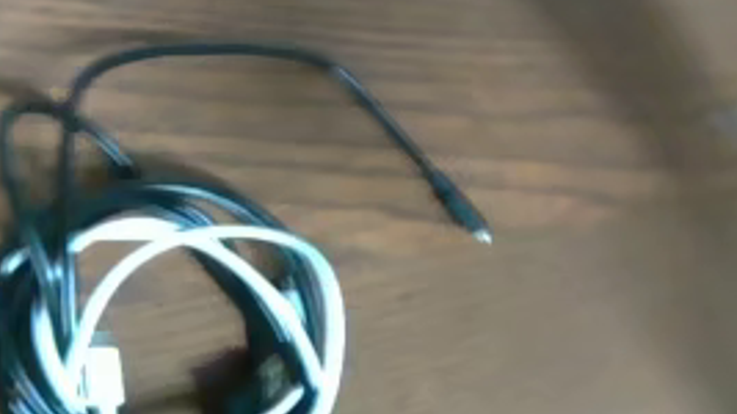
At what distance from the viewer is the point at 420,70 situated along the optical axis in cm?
39.0

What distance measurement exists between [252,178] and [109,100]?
5.8cm

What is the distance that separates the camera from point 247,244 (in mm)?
311

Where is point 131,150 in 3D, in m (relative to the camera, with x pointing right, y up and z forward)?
(-0.078, 0.018, 0.292)

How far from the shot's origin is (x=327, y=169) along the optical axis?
34.5 cm

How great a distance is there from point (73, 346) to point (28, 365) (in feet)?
0.043

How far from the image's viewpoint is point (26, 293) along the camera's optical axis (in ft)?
0.803

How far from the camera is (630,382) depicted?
443mm

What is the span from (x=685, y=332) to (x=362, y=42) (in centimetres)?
24.4

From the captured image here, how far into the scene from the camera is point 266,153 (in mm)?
327

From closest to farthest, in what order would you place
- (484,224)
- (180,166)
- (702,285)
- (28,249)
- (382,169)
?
1. (28,249)
2. (180,166)
3. (382,169)
4. (484,224)
5. (702,285)

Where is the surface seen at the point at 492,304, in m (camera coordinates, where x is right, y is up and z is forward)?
(0.053, -0.043, 0.390)

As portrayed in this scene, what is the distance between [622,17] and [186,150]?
0.289 metres

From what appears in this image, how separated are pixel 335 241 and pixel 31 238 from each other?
124 mm

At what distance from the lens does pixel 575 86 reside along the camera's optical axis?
461 mm

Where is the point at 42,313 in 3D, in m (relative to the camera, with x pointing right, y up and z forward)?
(-0.091, -0.030, 0.243)

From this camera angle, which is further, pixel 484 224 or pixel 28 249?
pixel 484 224

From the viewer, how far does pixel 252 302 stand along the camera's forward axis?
1.005ft

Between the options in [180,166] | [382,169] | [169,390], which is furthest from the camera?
[382,169]

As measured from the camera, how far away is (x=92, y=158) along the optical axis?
0.282 meters

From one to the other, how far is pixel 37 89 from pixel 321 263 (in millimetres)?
108

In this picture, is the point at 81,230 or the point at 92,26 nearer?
the point at 81,230

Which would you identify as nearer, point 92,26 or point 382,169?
point 92,26
